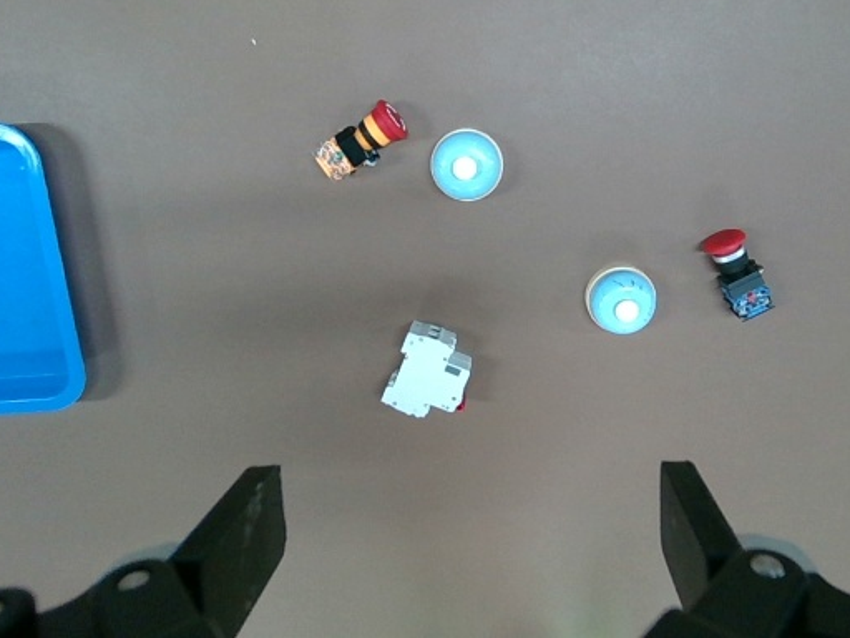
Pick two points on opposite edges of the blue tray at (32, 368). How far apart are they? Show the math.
Real size ≈ 24.5 cm
Edges: (32, 145), (32, 411)
Size in the image = 411 − 145 = 266 px
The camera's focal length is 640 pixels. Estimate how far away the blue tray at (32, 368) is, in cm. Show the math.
Distance from the camera = focal length × real size ÷ size in the image = 640 × 24.5 ÷ 266 = 58.9 cm
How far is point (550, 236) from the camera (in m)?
0.593
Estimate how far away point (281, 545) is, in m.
0.148
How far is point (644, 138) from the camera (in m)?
0.575
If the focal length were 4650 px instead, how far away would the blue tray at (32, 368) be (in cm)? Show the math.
Distance from the camera = focal length × real size ÷ size in the image = 4650 × 24.5 ÷ 266 = 428.3 cm
